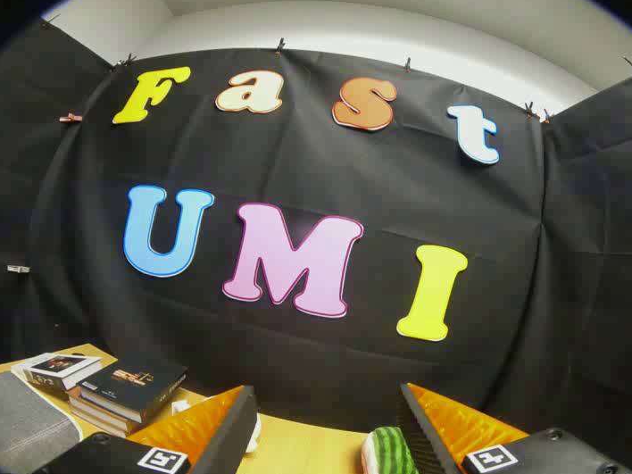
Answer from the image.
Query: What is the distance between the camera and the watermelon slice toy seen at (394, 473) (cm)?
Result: roughly 28.8 centimeters
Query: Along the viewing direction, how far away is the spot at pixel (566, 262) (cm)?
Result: roughly 71.6 centimeters
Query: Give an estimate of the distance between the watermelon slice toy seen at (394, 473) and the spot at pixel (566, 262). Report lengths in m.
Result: roughly 0.906 meters
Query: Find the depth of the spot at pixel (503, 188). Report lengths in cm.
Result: roughly 85.4 centimeters
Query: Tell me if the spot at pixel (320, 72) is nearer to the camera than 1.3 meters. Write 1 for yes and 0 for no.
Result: 1
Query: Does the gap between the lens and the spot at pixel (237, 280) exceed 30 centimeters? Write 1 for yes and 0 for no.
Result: 1
